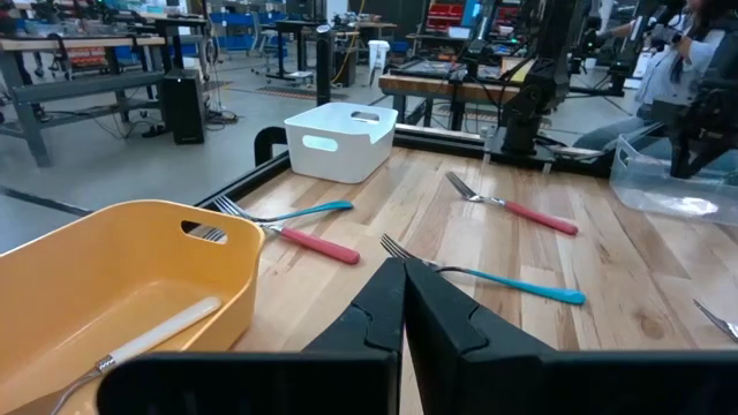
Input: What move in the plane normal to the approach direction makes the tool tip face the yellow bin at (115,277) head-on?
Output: 222mm to the left, 100mm down
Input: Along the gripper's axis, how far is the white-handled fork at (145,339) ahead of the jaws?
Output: 126mm
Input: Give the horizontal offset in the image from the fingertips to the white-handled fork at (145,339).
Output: 177mm to the left
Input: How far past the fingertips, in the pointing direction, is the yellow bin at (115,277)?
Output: 172mm
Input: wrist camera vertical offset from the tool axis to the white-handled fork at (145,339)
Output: 126mm down
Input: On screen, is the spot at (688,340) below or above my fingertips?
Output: below
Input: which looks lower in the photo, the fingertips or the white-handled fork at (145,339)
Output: the white-handled fork at (145,339)
